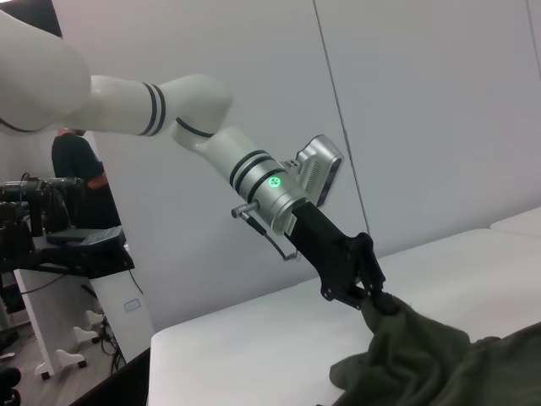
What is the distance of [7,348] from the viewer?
3.862 m

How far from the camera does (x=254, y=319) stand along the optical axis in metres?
0.754

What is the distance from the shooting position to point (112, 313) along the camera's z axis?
5.456ft

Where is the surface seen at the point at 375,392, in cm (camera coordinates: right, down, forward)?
(8.7, 16.4, 44.9)

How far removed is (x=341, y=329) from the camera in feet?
2.085

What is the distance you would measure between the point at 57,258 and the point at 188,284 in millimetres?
917

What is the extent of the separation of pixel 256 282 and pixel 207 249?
0.340 ft

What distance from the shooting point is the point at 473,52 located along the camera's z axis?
932mm

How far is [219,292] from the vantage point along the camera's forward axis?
0.874 m

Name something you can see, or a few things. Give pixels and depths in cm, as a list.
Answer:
- lifted cloth (439, 364): 45.9 cm

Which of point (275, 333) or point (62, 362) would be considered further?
point (62, 362)

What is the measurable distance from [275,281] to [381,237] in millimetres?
210

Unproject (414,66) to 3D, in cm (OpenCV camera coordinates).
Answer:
(24.6, -24.4, 91.2)

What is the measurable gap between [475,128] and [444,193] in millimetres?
131

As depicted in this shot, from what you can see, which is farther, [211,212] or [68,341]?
[68,341]

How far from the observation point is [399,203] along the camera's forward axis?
3.046 ft

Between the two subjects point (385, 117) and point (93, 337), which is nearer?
point (385, 117)

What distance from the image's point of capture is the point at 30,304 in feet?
9.668
